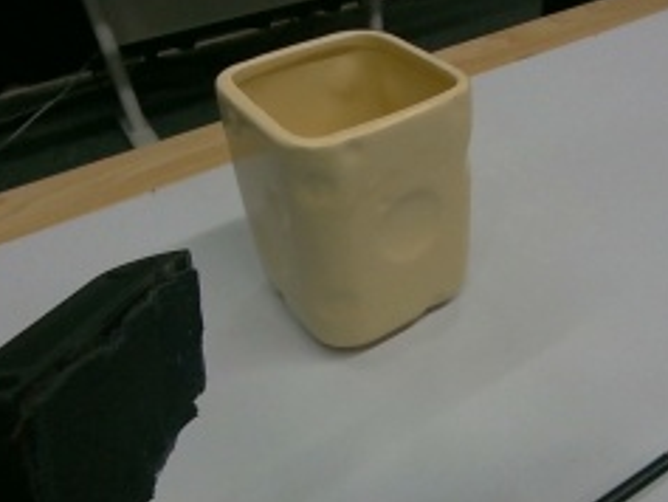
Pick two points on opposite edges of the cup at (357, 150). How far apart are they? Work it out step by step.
True size ~ 13.1 cm
Opposite edges: (328, 38), (404, 324)
Size in the image = sqrt((404 - 328)**2 + (324 - 38)**2) = 296 px
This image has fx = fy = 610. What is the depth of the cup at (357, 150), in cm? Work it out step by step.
Depth = focal length * true size / size in the image = 610 * 13.1 / 296 = 27.0 cm
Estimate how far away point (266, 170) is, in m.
0.228
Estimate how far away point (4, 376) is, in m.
0.061
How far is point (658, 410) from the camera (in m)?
0.252
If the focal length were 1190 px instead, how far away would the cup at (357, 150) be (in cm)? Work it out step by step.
Depth = focal length * true size / size in the image = 1190 * 13.1 / 296 = 52.7 cm
